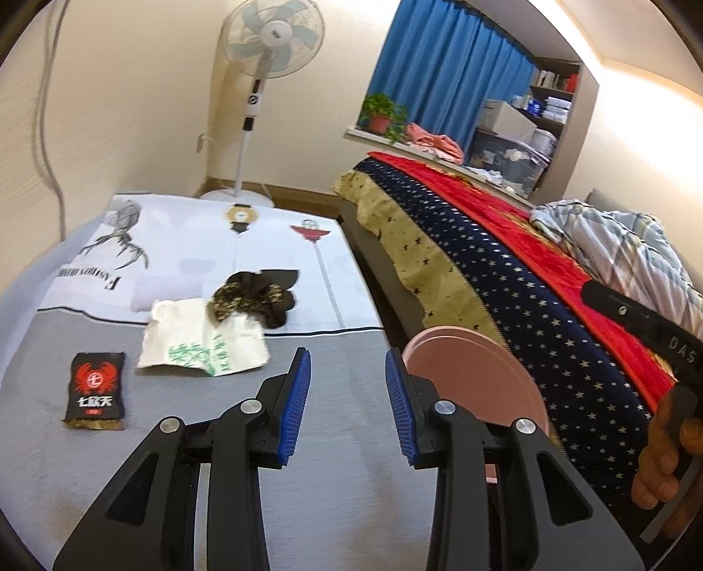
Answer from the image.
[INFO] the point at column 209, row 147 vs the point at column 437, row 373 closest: point at column 437, row 373
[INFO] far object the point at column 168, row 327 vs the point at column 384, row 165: point at column 384, row 165
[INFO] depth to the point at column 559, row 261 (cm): 46
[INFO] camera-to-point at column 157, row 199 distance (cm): 41
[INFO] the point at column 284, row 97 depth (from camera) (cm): 117
